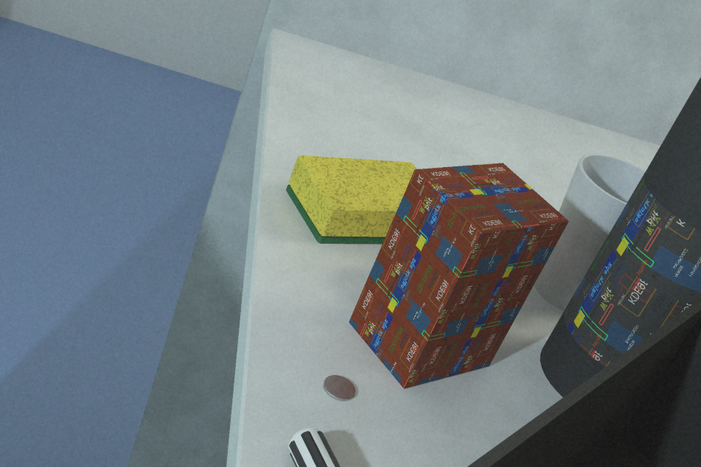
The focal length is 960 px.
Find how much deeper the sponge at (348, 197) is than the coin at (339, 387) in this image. The sponge at (348, 197) is 5.0 in farther back.
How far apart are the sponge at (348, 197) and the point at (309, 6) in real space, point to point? They're about 14.4 in apart.
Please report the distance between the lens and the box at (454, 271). The depth is 22.3 in.
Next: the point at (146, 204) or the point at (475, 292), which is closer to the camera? It looks like the point at (475, 292) is nearer.
